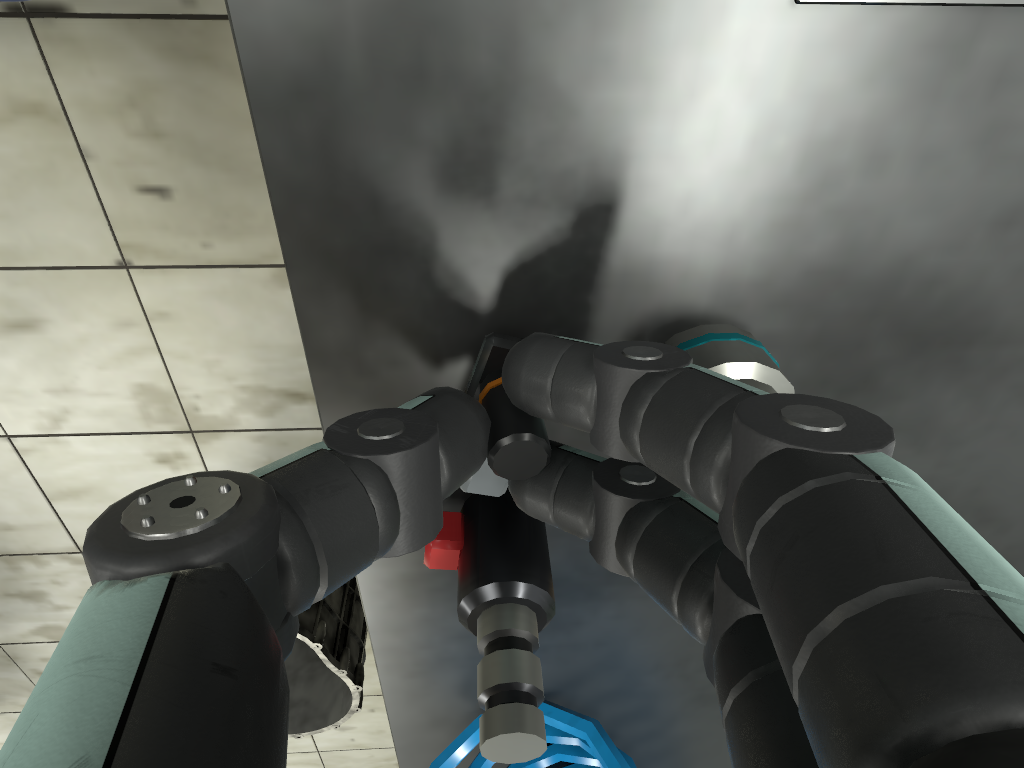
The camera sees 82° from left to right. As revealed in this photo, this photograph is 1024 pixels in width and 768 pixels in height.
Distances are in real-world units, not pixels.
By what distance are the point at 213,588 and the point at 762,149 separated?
145mm

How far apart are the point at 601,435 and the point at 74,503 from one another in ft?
5.65

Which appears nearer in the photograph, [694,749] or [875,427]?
[875,427]

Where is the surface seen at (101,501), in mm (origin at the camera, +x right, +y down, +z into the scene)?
(-1006, 288, 1432)

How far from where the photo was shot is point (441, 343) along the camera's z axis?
0.17 metres

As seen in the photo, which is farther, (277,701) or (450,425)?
(450,425)

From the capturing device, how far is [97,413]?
1.28 meters

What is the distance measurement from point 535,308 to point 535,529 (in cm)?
7.3

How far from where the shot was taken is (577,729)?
26.6 centimetres

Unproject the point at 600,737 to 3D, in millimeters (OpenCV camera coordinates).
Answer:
(39, 157, 259)

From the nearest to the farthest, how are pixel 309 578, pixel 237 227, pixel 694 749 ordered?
pixel 309 578 → pixel 694 749 → pixel 237 227

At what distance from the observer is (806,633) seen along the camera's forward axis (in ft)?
0.20

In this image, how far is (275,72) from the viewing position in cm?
12.6

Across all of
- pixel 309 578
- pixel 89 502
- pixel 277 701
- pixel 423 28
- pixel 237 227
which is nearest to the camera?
pixel 277 701

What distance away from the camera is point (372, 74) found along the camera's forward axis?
12.7 centimetres

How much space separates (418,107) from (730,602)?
12.0 centimetres

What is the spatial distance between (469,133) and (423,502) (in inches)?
3.31

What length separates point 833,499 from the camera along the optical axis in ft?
0.23

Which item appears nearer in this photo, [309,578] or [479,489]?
[309,578]

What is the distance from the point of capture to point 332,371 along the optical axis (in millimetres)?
171

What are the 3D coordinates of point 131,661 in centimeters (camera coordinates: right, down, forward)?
(-4.1, 3.0, 6.3)

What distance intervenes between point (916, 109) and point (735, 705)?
0.14 m

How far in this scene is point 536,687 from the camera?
152 millimetres
